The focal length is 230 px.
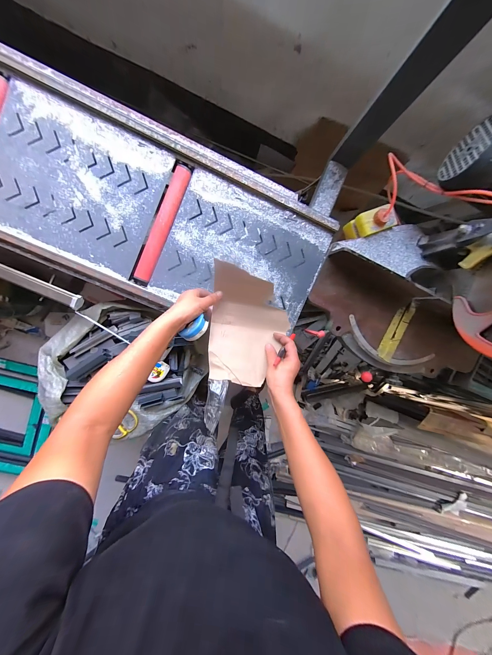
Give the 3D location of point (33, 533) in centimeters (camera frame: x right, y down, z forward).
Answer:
(-16.3, 15.8, 17.5)

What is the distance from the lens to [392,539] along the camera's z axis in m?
1.502

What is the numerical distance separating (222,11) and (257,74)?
17.7 cm

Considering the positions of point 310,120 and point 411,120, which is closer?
point 411,120

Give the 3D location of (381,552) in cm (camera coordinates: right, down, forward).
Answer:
(88.6, 147.7, 149.4)

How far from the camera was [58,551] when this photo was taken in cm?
17.7

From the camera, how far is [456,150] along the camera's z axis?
0.531 m

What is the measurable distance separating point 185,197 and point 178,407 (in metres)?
0.593

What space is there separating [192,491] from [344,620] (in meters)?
0.264

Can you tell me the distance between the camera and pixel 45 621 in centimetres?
13.9

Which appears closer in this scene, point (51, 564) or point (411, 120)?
point (51, 564)

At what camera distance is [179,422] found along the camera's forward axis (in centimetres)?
60.4

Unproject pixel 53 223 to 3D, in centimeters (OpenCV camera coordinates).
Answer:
(-47.1, -25.4, 55.5)

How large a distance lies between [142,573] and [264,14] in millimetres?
1189

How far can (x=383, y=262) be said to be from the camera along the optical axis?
636mm

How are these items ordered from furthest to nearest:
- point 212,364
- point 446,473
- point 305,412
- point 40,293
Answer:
point 446,473 → point 305,412 → point 40,293 → point 212,364

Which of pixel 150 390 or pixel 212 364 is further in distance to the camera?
pixel 150 390

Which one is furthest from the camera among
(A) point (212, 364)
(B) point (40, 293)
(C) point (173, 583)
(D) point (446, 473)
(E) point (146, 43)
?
(D) point (446, 473)

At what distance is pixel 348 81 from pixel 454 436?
1.855 m

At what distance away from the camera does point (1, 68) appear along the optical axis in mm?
515

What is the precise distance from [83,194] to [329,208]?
639mm

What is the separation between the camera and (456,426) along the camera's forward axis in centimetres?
129.2

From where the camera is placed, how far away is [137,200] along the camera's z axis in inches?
22.42
